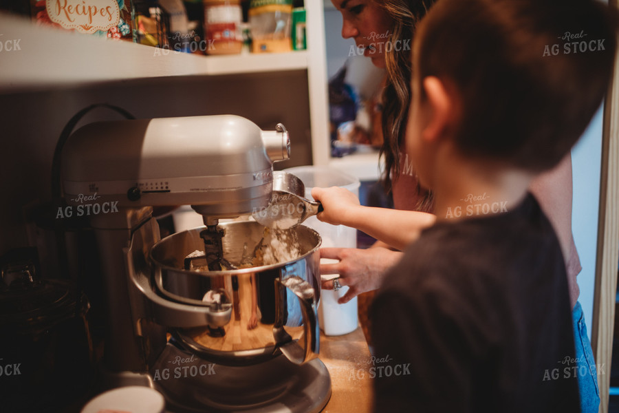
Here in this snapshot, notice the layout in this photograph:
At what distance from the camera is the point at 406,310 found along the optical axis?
42 cm

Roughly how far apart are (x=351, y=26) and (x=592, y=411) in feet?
3.21

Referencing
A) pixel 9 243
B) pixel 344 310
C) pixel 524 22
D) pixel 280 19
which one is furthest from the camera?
pixel 280 19

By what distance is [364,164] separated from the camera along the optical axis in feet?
4.16

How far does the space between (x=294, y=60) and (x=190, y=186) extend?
0.66 meters

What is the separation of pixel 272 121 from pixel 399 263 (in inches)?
48.0

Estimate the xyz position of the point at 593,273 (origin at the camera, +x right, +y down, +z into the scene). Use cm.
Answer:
(81, 19, 127)

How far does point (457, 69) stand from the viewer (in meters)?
0.46

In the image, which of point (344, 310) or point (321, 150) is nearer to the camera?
point (344, 310)

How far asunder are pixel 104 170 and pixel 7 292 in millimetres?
215

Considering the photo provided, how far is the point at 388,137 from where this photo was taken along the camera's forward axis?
1.10m

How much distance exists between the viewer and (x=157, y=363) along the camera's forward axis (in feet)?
2.35

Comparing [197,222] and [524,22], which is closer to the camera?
[524,22]

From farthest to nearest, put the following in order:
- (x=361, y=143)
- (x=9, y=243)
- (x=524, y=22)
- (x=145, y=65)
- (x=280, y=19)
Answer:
1. (x=361, y=143)
2. (x=280, y=19)
3. (x=9, y=243)
4. (x=145, y=65)
5. (x=524, y=22)

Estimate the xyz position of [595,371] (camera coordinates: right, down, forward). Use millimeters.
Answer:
(564, 325, 880)

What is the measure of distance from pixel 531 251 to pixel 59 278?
79 cm

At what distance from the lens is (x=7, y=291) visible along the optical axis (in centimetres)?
62

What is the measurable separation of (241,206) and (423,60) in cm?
30

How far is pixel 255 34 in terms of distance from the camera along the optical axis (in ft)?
3.88

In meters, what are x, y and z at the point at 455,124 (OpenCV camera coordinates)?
(0.15, -0.09, 0.47)

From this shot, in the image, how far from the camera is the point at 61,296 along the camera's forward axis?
65 cm

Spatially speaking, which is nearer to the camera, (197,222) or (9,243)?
(9,243)

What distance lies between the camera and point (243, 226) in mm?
838
